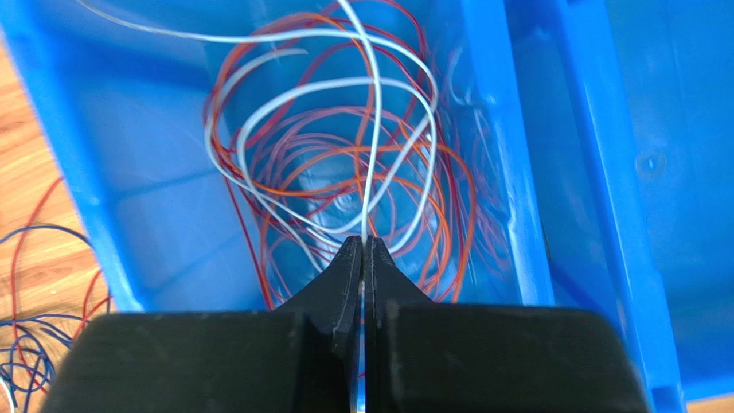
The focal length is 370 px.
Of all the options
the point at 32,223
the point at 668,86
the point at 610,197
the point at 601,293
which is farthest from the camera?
the point at 32,223

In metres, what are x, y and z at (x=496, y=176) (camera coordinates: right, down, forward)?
(0.041, -0.009, 0.112)

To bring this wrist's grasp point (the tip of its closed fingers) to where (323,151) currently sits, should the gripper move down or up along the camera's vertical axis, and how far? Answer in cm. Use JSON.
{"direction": "up", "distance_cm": 4.9}

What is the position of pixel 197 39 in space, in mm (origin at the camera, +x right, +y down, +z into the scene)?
(-92, -92, 204)

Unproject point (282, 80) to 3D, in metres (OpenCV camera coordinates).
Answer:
(-0.046, -0.073, 0.216)

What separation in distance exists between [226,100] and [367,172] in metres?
0.093

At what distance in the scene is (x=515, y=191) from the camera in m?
0.110

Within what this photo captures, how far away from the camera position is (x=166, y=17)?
17.0 cm

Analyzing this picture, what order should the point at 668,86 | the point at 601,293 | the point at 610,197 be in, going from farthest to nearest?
the point at 668,86, the point at 601,293, the point at 610,197

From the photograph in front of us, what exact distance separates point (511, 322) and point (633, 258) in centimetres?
10.4

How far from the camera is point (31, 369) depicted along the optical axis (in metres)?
0.283

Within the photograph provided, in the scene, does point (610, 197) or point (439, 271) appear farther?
point (439, 271)

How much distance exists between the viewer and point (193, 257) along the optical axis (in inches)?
6.58

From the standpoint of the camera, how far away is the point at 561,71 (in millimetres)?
108

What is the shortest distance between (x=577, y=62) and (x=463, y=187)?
107mm

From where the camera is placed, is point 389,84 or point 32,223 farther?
point 32,223

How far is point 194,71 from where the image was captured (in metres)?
0.201

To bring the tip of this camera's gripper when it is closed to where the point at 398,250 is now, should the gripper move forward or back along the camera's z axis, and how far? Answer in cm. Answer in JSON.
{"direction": "forward", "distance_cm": 8.3}

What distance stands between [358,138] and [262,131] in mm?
58

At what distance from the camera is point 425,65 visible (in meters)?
0.203

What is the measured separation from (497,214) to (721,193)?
18.1 centimetres

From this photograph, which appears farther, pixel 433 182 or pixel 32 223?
pixel 32 223

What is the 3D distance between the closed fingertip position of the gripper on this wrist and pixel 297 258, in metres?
0.099

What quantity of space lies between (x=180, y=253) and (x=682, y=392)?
0.630 feet

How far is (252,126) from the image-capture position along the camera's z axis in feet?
0.712

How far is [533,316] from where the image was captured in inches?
1.34

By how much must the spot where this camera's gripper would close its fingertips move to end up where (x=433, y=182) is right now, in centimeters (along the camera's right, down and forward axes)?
(4.3, -3.1, 7.0)
